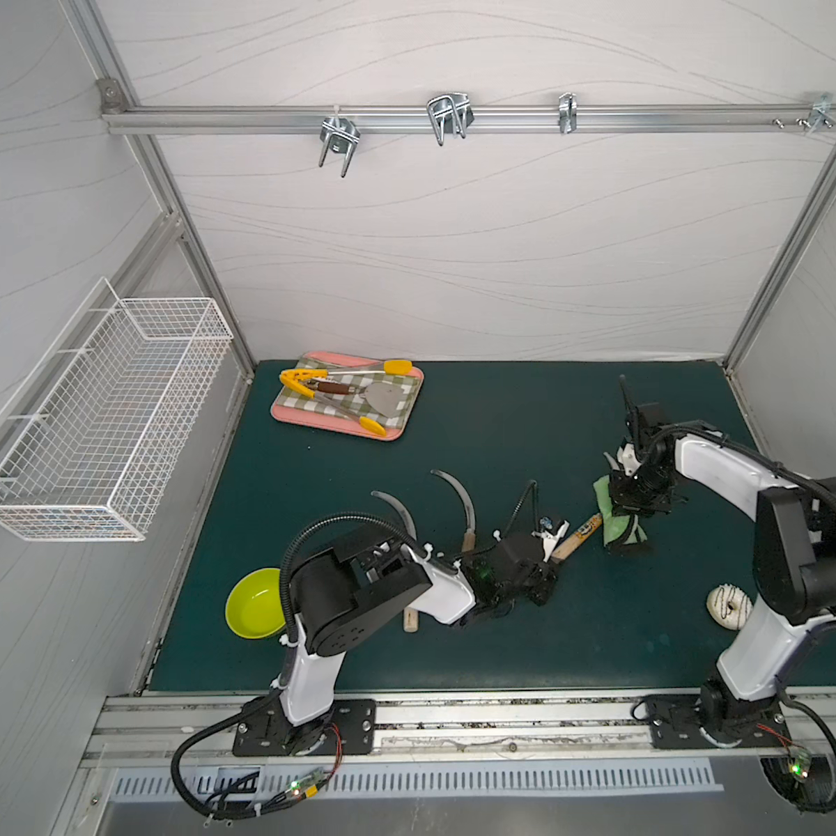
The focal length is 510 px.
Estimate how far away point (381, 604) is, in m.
0.486
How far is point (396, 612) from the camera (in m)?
0.507
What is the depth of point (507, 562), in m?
0.712
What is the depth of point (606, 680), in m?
0.795
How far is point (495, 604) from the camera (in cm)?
72.3
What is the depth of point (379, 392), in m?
1.163
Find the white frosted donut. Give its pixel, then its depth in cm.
(725, 602), 84.7 cm
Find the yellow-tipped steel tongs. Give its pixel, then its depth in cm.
(400, 367), 121.1 cm
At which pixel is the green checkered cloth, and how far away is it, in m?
(337, 386), 1.165 m
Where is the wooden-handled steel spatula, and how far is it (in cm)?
(386, 399), 115.2 cm
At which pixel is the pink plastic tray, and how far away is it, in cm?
(371, 396), 114.5 cm
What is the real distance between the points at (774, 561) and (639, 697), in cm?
40.3
